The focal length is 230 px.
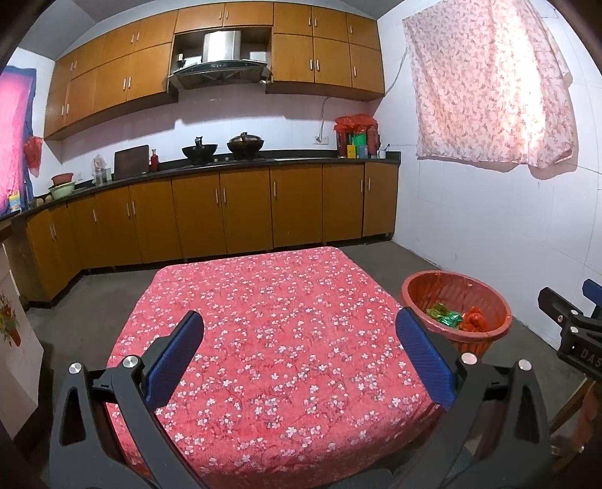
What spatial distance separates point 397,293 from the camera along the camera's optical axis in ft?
4.31

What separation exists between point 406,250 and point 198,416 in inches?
80.38

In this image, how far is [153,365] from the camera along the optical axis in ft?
0.21

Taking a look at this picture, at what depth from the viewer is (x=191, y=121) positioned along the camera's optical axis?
1822 millimetres

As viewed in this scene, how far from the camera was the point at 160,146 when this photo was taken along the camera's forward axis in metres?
1.81

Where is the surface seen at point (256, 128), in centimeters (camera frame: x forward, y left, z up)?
(201.3, 41.9, 111.9)

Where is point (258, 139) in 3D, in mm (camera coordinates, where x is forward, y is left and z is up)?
(1764, 344, 864)

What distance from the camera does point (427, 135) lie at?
143.0 cm

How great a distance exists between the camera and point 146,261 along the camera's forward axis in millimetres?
1623

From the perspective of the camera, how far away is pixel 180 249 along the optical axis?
5.504 feet

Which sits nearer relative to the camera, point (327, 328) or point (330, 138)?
point (327, 328)

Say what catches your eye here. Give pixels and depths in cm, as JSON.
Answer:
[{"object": "basket", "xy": [418, 290], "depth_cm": 52.3}, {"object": "cloth", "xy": [282, 320], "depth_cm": 39.2}, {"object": "dark counter", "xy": [226, 164], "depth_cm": 157.7}]

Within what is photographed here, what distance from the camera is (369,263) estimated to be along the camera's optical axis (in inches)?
67.32

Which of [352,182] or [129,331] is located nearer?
[129,331]

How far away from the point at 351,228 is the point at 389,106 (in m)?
1.26

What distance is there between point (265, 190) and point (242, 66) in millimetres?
1090

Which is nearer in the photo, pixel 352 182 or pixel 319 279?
pixel 319 279

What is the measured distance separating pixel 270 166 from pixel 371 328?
1.52 metres
